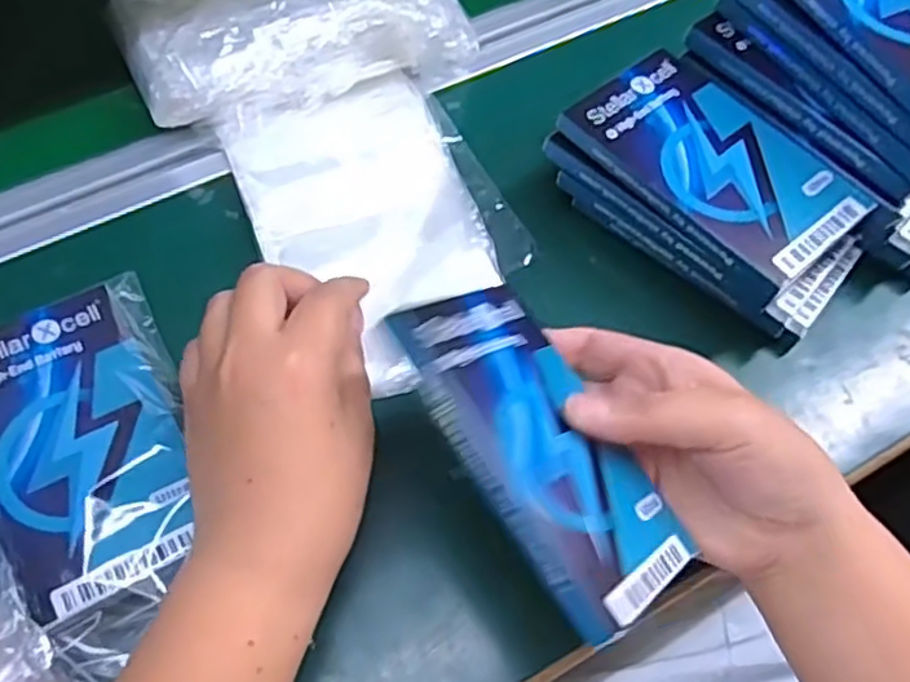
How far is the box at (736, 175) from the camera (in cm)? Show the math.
Opposite edges: (614, 76), (822, 256)
Actual size ≈ 13.2 cm
Size in pixels = √((822 - 614)² + (256 - 76)²) = 275 px
Focal length ≈ 810 px
Depth = focal length · actual size / size in pixels = 810 · 13.2 / 275 = 38.9 cm
